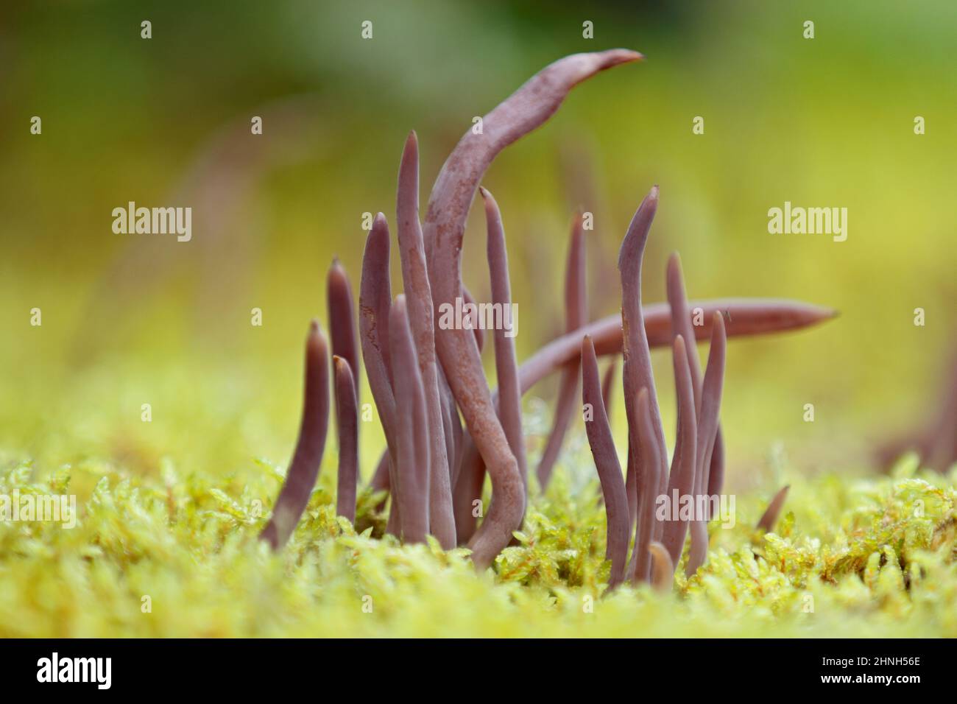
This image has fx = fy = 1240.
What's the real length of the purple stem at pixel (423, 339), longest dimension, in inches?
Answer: Around 2.3 inches long.
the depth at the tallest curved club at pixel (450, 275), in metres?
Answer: Its depth is about 0.178 metres.
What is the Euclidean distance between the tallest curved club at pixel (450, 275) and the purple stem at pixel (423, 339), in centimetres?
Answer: They're about 1.0 centimetres apart.
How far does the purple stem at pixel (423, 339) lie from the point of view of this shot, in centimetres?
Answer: Maybe 17.4 centimetres.
